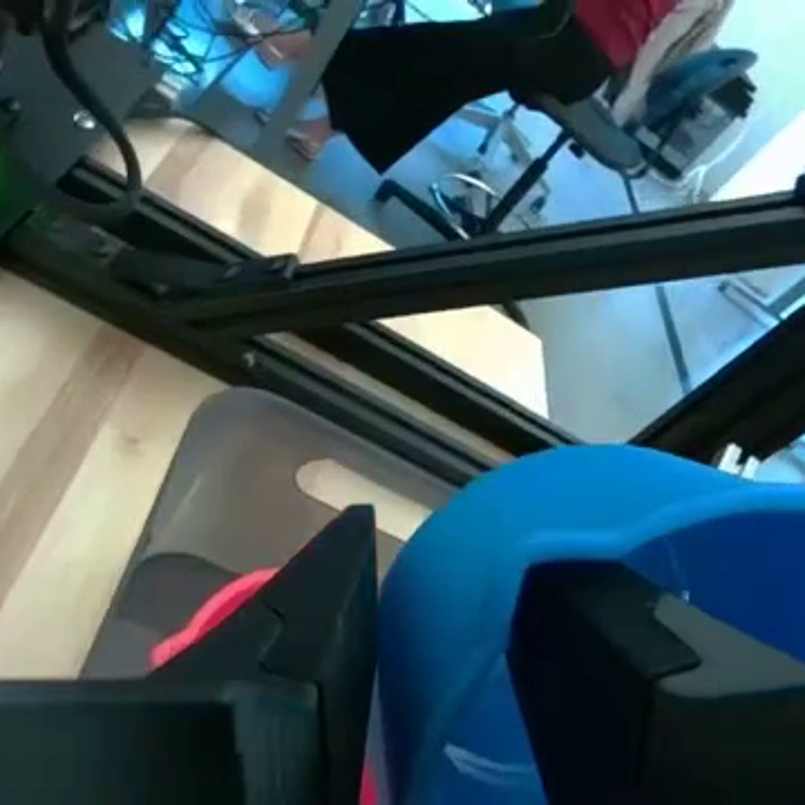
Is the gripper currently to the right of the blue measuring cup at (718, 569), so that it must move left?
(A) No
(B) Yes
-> (A) No
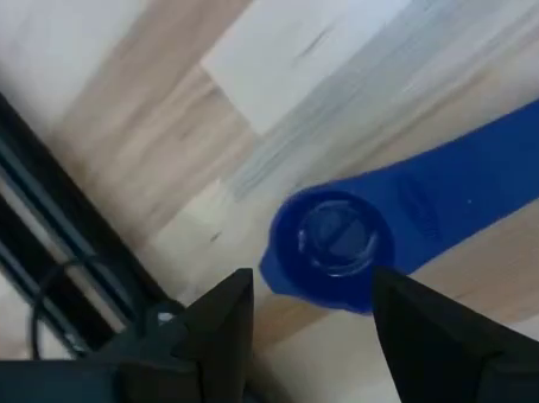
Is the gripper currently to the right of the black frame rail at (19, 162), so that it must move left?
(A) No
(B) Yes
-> (B) Yes
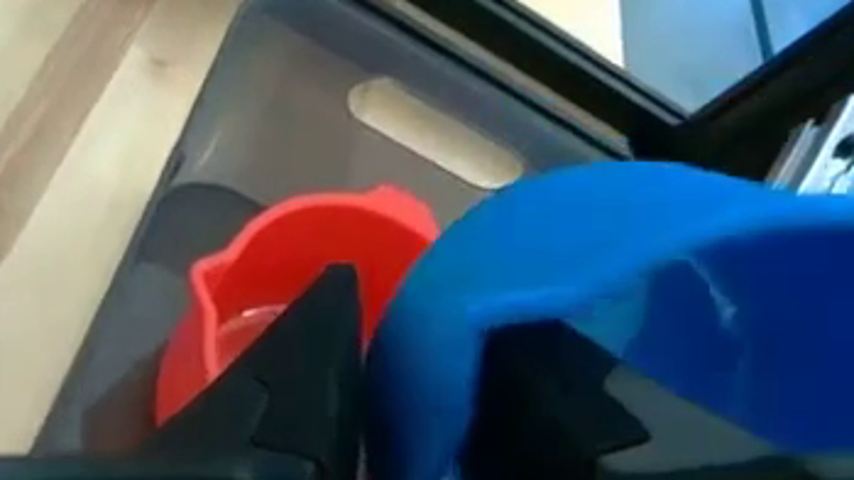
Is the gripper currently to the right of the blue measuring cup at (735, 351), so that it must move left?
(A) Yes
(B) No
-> (B) No
